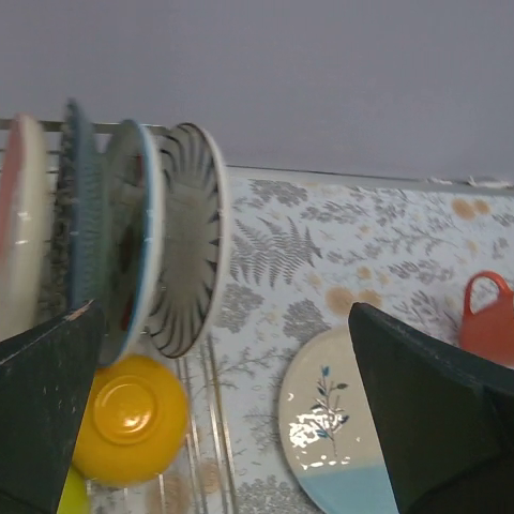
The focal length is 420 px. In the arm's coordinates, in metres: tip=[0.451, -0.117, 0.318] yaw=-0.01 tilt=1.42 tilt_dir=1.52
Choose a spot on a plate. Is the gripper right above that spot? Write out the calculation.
Plate: at (187, 300)
Spot straight below the gripper: (159, 418)
Error right in the image: about 0.013 m
Error up in the image: about 0.090 m
Image right, in the arm's axes = (cos(yaw), sin(yaw)) = (cos(-0.01), sin(-0.01)) = (1.000, -0.010)
Image up, in the arm's axes = (-sin(yaw), cos(yaw)) = (0.010, 1.000)
Move = error right * image right + error up * image up = 0.013 * (1.000, -0.010) + 0.090 * (0.010, 1.000) = (0.014, 0.090) m
New position = tip + move = (0.451, -0.117) + (0.014, 0.090) = (0.465, -0.027) m
Distance to move = sqrt(0.014^2 + 0.090^2) = 0.091 m
Lined up (within 0.02 m)? 0.091 >= 0.02, so no
